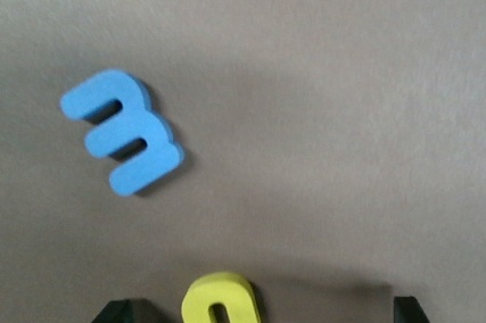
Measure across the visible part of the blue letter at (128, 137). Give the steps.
True span ≈ 3.7 cm
Opposite edges: (90, 78), (156, 180)
Span in the image = √((156 − 90)² + (180 − 78)²) = 121 px
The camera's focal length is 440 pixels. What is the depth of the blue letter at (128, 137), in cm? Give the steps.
Depth = focal length × true span ÷ span in the image = 440 × 3.7 ÷ 121 = 13.5 cm
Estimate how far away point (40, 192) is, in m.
0.14
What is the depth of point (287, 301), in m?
0.15
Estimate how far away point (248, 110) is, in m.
0.14
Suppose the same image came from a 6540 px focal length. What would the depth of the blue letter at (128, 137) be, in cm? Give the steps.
Depth = focal length × true span ÷ span in the image = 6540 × 3.7 ÷ 121 = 200.0 cm
